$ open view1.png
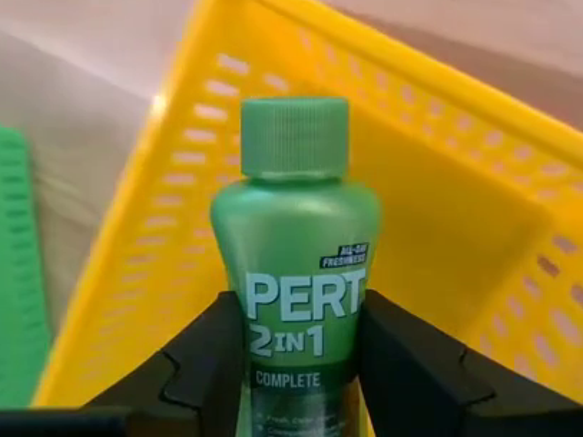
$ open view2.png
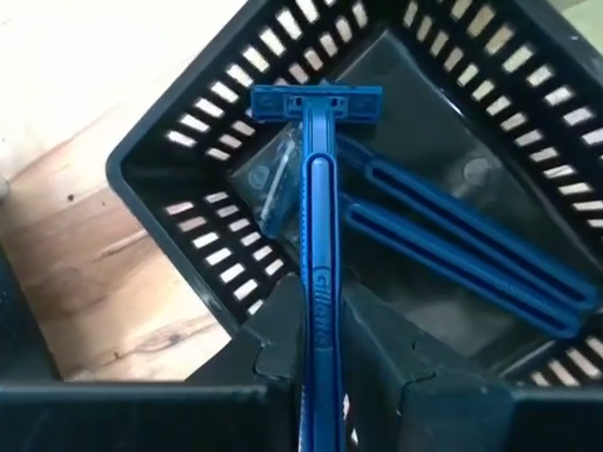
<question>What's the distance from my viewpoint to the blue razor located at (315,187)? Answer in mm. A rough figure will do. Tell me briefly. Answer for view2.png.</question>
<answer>101 mm, roughly.</answer>
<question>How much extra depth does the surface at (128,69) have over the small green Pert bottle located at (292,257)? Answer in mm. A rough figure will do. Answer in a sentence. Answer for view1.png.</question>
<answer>The surface at (128,69) is farther by 94 mm.</answer>
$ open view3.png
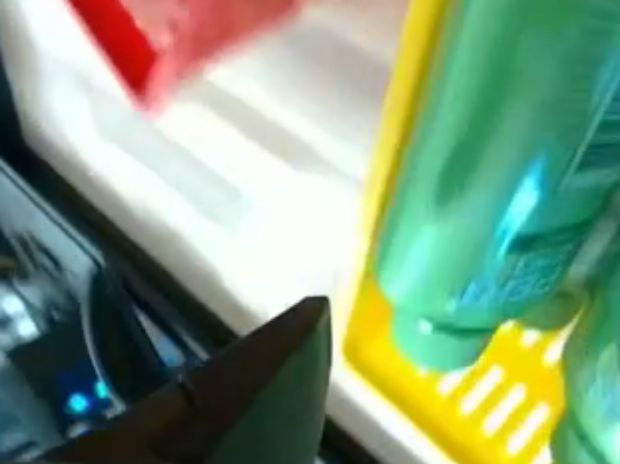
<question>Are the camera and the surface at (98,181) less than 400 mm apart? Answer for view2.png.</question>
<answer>yes</answer>
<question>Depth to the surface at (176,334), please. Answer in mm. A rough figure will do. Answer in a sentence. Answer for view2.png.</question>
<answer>It's roughly 182 mm from the lens.</answer>
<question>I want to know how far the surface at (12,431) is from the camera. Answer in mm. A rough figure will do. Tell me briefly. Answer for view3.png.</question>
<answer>3238 mm.</answer>
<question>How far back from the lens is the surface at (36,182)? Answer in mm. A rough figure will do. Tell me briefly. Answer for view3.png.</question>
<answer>414 mm.</answer>
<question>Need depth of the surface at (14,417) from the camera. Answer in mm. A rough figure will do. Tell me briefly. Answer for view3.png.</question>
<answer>Maybe 3271 mm.</answer>
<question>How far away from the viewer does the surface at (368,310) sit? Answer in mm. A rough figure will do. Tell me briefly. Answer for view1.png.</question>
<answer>Approximately 93 mm.</answer>
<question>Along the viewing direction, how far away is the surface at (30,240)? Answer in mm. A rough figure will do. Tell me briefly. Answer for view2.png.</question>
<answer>187 mm, roughly.</answer>
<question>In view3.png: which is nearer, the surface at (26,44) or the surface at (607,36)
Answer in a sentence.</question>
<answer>The surface at (607,36) sits closer.</answer>
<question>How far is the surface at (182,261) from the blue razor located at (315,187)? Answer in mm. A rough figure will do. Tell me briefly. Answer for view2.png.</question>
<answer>Around 48 mm, point to point.</answer>
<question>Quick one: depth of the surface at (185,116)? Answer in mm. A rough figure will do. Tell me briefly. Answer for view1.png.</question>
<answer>122 mm.</answer>
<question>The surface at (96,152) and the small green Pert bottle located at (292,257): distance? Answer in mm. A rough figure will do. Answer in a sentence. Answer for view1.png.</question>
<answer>The distance is about 137 mm.</answer>
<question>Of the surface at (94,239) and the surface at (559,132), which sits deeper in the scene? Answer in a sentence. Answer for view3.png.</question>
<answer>The surface at (94,239) is farther.</answer>
